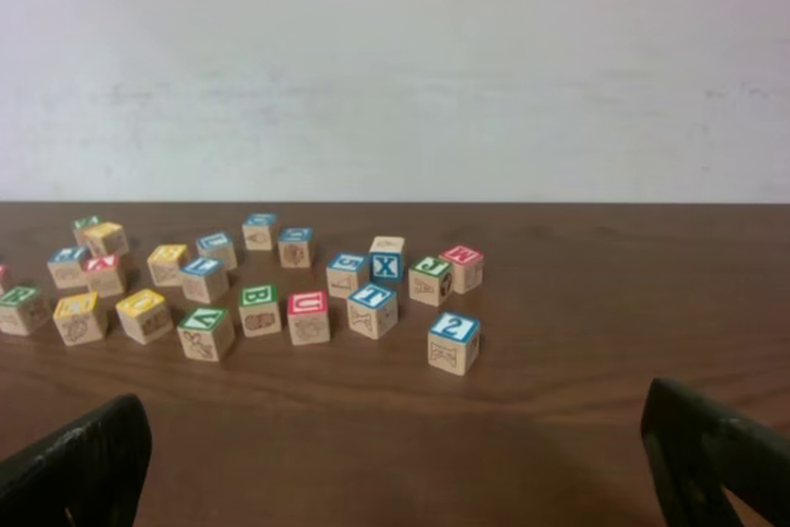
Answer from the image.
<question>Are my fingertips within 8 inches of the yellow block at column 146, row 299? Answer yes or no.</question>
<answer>no</answer>
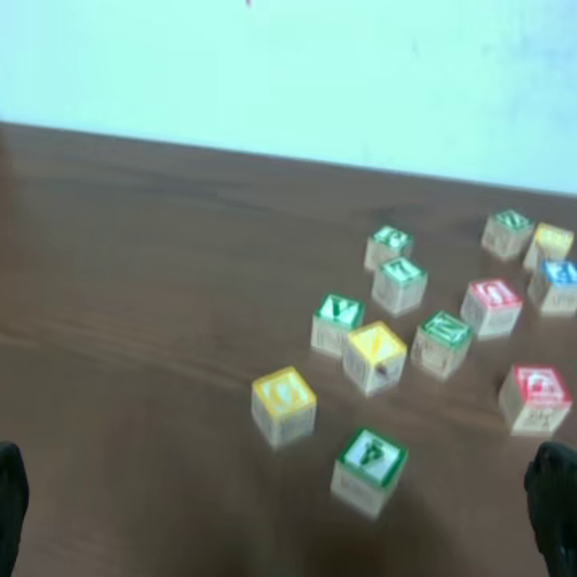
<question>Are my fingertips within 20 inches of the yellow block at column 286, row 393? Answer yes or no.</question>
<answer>yes</answer>
